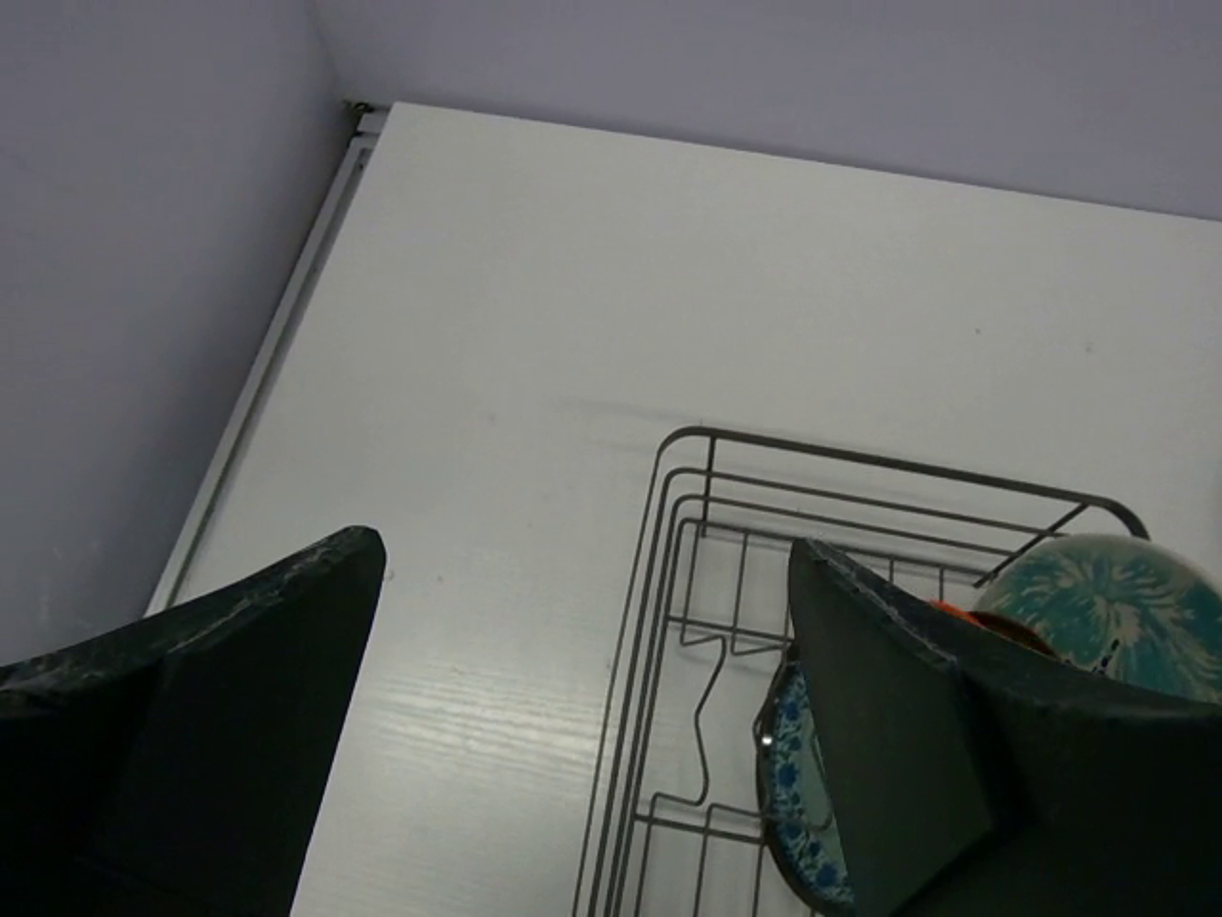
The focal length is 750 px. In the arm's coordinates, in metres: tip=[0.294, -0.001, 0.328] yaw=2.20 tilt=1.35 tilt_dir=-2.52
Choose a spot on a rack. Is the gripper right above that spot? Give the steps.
Rack: pixel (676, 839)
Going straight down, the gripper lands at: (578, 738)
Gap right in the picture ~ 0.056 m
Gap up in the picture ~ -0.053 m
Picture right, in the arm's axes = (cos(yaw), sin(yaw)) = (cos(2.20), sin(2.20)) = (-0.589, 0.808)
Picture up, in the arm's axes = (-sin(yaw), cos(yaw)) = (-0.808, -0.589)
Move = gap right * picture right + gap up * picture up = 0.056 * (-0.589, 0.808) + (-0.053) * (-0.808, -0.589) = (0.010, 0.076) m
Goal = tip + move = (0.294, -0.001) + (0.010, 0.076) = (0.304, 0.075) m
Length of the move = sqrt(0.010**2 + 0.076**2) = 0.077 m
Lined up (within 0.02 m)? 0.077 >= 0.02, so no
